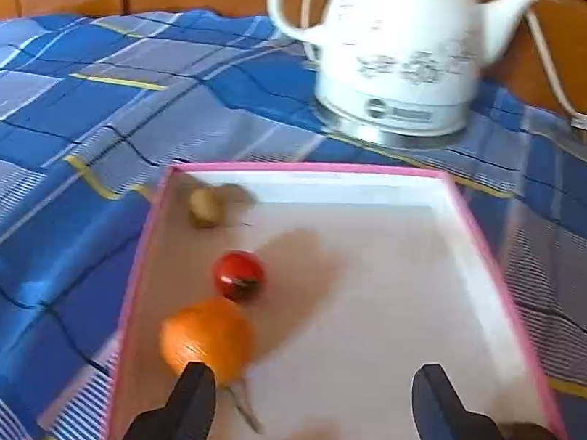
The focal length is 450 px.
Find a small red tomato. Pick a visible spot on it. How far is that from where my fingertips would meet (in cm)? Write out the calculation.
Where the fingertips would meet: pixel (311, 371), depth: about 13.1 cm
Small red tomato: pixel (236, 271), depth: about 22.4 cm
Ahead = object depth - fingertip depth = 22.4 - 13.1 = 9.3 cm
Right of the fingertips: about -3.8 cm
Down from the fingertips: about -2.6 cm
Total distance = sqrt(ahead^2 + right^2 + down^2) = sqrt(9.3^2 + (-3.8)^2 + (-2.6)^2) = 10.4 cm
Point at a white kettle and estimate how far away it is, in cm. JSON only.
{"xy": [406, 38], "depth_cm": 31.2}
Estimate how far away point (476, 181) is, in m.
0.344
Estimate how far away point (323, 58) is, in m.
0.370
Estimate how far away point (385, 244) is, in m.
0.279
